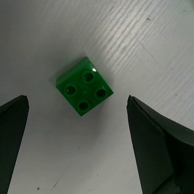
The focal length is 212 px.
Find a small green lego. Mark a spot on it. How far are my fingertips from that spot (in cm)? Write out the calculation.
Where the fingertips would meet: at (76, 100), depth ≈ 14.9 cm
Small green lego: at (84, 86), depth ≈ 15.4 cm
Ahead = object depth − fingertip depth = 15.4 − 14.9 = 0.5 cm
Right of the fingertips ≈ 0.6 cm
Down from the fingertips ≈ -1.0 cm
Total distance = √(ahead² + right² + down²) = √(0.5² + 0.6² + (-1.0)²) = 1.3 cm
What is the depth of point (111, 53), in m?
0.169
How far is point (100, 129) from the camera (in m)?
0.188
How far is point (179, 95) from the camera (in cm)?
18.6
